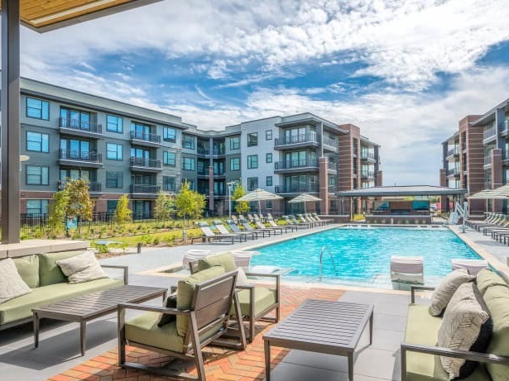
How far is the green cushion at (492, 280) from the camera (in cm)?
335.0
